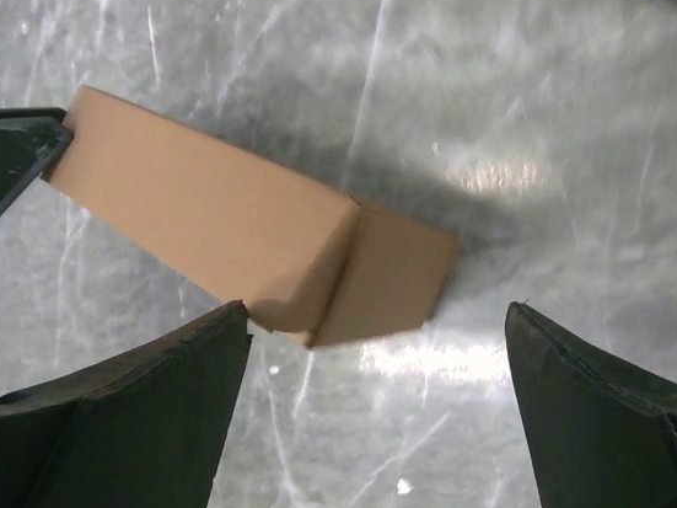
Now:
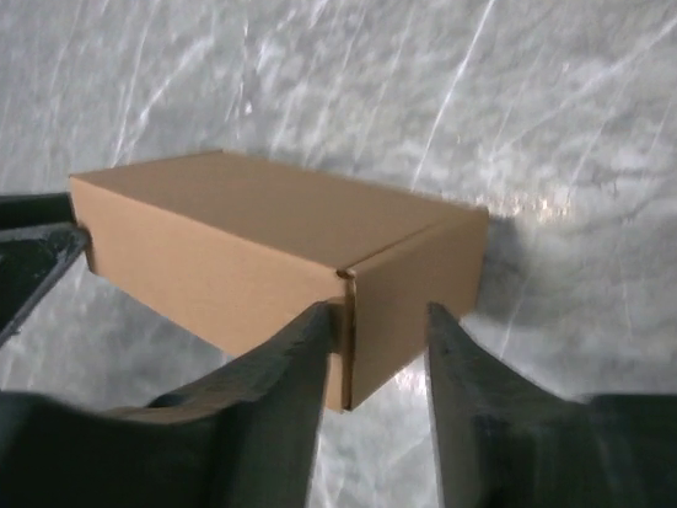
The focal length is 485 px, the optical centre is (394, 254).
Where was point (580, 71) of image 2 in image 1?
[448, 152]
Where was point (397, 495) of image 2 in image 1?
out of view
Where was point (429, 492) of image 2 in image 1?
out of view
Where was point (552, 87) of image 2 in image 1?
[427, 167]
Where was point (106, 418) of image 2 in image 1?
on the gripper
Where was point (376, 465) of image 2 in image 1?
[340, 506]
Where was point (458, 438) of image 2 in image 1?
on the gripper
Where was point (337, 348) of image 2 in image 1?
moved
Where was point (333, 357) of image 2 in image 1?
moved
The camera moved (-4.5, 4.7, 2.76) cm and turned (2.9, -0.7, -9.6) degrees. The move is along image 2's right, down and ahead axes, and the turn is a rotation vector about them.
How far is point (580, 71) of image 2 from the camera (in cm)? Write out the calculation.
Match in image 1: (448, 152)
Lens distortion: small
Without the rotation = (448, 152) rotated by (-2.9, 0.7, 9.6) degrees = (468, 188)
Shift in y = 188 - 71 = 117 px
Pixels from centre = 188 - 254 = -66 px
Depth = (focal length * move down - pixels from centre * move ahead) / shift = (485 * 4.7 - (-66) * 2.76) / 117 = (2279.5 - (-182.16)) / 117 = 2461.66 / 117 = 21.0 cm
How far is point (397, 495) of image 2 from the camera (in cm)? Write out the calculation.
Match in image 1: out of view, so can't triangulate
Estimated depth ~ 24.5 cm
